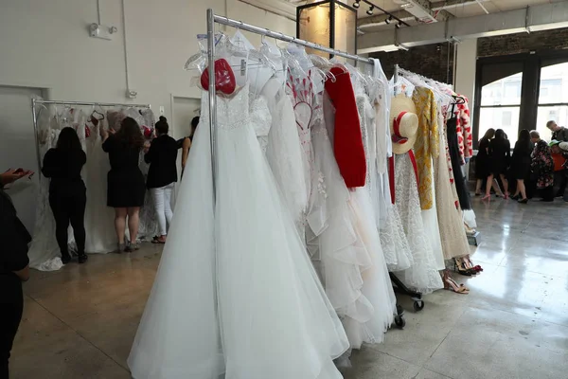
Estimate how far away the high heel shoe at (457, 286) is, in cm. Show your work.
Edge pixels: (443, 279), (469, 292)
Physical size across the line of sight: about 25.4 cm
Size in the image = sqrt((469 - 443)^2 + (292 - 279)^2) = 29 px
Focal length: about 390 px
Depth = focal length * physical size / size in the image = 390 * 25.4 / 29 = 341.6 cm
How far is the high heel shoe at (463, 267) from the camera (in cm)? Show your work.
Edge pixels: (454, 258), (476, 274)
Physical size across the line of sight: about 26.1 cm
Size in the image = sqrt((476 - 454)^2 + (274 - 258)^2) = 27 px
Depth = focal length * physical size / size in the image = 390 * 26.1 / 27 = 377.0 cm
